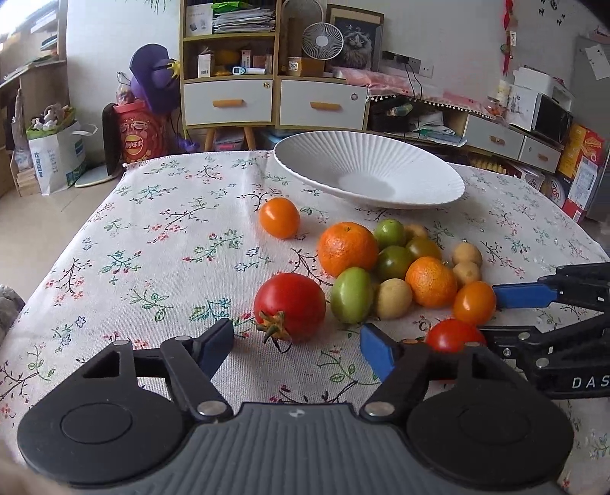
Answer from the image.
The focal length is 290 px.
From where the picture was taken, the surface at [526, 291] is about 6 inches away.
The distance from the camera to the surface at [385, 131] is 43 inches.
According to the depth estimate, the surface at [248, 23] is 30 inches from the camera.
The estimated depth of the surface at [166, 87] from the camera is 36 inches.
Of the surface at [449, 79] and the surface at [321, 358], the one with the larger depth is the surface at [449, 79].
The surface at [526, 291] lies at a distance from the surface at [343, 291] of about 5 inches.
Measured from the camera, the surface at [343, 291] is 6 inches away.
